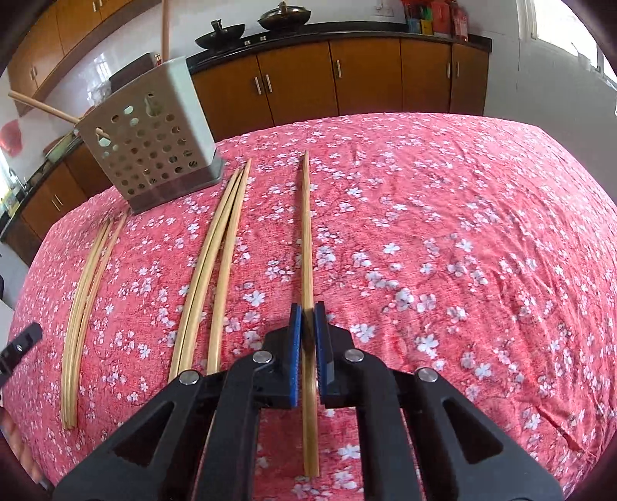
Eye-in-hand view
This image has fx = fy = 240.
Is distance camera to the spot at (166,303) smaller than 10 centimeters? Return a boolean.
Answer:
False
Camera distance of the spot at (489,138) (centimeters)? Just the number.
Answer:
23.6
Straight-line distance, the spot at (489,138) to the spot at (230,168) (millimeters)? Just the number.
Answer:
353
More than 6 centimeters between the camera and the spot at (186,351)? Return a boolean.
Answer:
True
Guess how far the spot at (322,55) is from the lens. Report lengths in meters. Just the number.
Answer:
0.915
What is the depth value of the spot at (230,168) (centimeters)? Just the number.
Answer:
24.8
